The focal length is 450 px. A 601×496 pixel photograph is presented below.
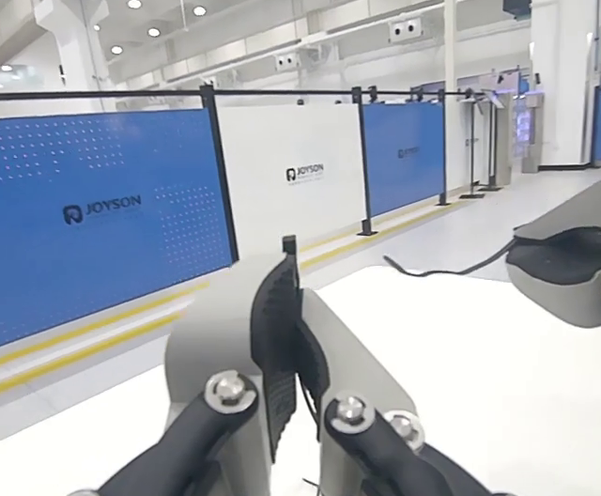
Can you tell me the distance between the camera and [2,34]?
6.81 meters

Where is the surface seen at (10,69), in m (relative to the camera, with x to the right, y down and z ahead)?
(-4.507, -2.795, 6.950)

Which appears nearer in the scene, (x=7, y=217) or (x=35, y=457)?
(x=35, y=457)

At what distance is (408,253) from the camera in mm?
2935

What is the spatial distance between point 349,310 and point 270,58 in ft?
24.03

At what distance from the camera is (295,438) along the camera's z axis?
0.39 meters

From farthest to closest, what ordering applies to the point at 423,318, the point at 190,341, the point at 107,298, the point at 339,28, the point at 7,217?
1. the point at 339,28
2. the point at 107,298
3. the point at 7,217
4. the point at 423,318
5. the point at 190,341

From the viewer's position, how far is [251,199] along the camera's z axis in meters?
2.73

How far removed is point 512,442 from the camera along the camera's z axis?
351mm

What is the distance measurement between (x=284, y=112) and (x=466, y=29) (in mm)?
5232

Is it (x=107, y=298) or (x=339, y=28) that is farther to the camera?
(x=339, y=28)

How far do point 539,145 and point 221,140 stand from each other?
4.07 m

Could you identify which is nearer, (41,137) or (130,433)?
(130,433)

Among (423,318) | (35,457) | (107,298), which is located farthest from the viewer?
(107,298)

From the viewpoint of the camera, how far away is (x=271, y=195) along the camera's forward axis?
2.84m

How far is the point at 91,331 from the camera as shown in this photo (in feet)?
6.84

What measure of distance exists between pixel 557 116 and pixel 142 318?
482.9 cm

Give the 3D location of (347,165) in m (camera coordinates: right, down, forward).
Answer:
(0.342, -0.584, 3.291)

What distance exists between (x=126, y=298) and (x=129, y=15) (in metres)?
6.57

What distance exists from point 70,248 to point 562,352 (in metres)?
1.99

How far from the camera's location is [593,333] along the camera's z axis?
50.5 centimetres

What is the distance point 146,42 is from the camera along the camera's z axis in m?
7.29

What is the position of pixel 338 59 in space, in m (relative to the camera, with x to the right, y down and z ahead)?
(0.599, -2.972, 7.383)
